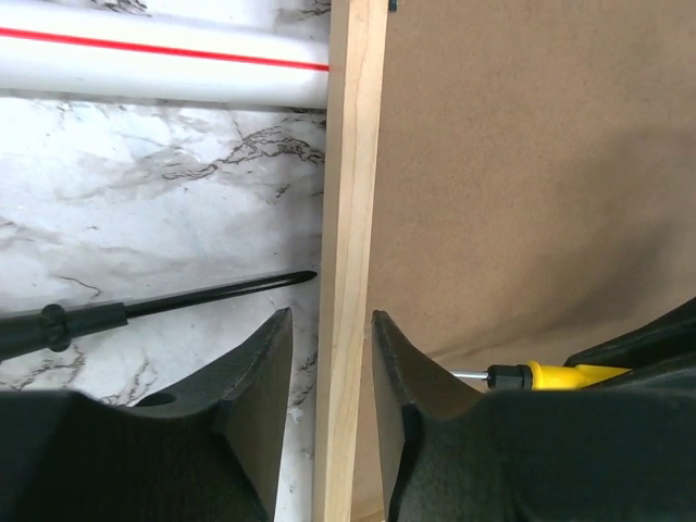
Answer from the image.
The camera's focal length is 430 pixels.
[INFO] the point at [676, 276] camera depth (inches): 12.8
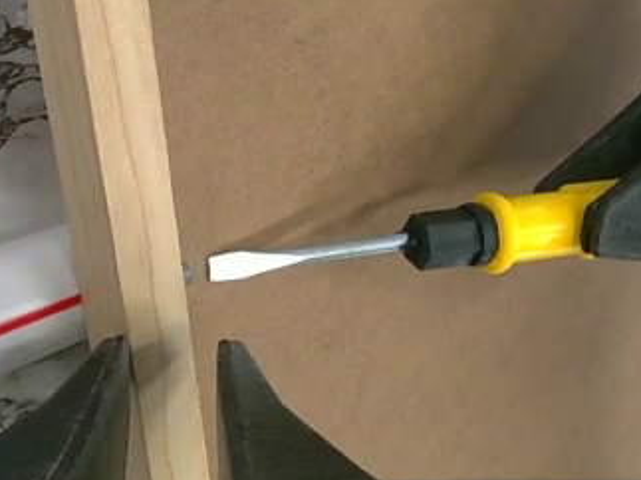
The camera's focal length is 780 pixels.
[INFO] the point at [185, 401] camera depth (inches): 6.3
